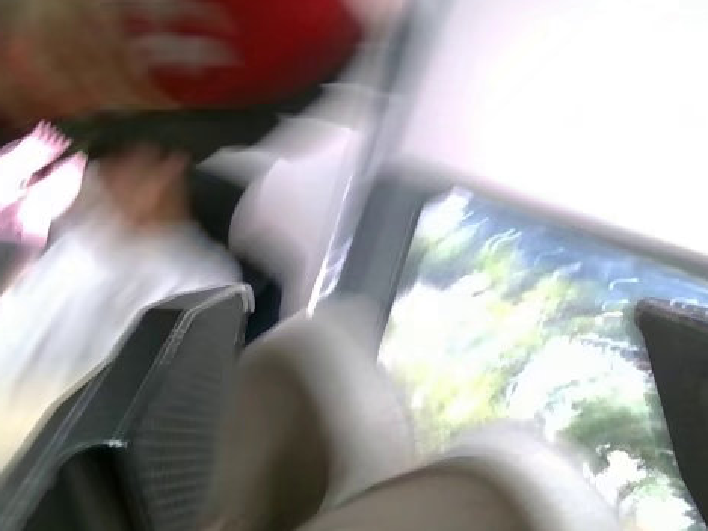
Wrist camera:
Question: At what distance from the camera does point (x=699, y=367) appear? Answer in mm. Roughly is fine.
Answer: 80 millimeters

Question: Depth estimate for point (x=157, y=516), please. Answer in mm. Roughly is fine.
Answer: 69 millimeters

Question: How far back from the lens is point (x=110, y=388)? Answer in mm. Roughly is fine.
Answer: 70 millimeters

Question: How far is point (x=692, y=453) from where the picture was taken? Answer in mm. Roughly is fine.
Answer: 79 millimeters

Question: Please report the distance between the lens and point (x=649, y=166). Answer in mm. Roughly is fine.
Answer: 955 millimeters

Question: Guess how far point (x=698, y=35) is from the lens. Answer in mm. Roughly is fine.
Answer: 917 millimeters

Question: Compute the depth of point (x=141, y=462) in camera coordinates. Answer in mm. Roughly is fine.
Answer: 66 millimeters

